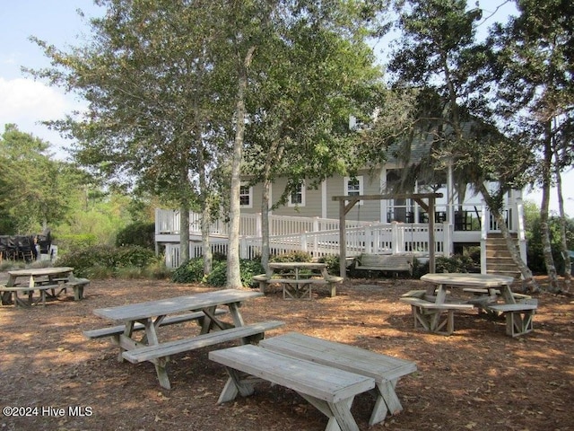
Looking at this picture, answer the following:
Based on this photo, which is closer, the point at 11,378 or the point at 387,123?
the point at 11,378

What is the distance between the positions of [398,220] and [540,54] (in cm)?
958

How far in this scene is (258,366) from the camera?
3.55 metres

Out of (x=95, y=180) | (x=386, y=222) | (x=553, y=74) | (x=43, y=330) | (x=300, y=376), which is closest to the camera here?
(x=300, y=376)

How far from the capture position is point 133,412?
12.6 feet

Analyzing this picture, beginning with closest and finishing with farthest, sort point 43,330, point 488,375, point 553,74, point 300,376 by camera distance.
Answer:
1. point 300,376
2. point 488,375
3. point 43,330
4. point 553,74

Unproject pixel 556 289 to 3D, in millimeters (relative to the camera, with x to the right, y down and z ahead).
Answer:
(5928, 1628, 9766)

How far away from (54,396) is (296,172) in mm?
8557

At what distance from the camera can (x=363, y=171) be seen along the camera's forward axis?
18125 millimetres

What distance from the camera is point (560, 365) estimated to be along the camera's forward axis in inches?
199

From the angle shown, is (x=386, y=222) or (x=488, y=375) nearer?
(x=488, y=375)

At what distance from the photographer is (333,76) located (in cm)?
1092

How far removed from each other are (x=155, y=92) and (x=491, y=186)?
1220 cm

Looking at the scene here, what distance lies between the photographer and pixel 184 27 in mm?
11352

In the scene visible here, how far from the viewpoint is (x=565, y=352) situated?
218 inches

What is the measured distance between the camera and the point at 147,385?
4.48 meters

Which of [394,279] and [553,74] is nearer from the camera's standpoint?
[553,74]

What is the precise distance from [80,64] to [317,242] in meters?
8.76

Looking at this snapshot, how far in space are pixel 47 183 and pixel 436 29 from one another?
30.7 metres

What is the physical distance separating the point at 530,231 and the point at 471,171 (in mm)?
6316

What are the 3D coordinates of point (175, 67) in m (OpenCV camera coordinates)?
(-3.13, -4.14, 12.46)

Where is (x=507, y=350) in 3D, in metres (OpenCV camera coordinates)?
(2.78, 1.71, 5.61)

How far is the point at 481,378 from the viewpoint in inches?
181
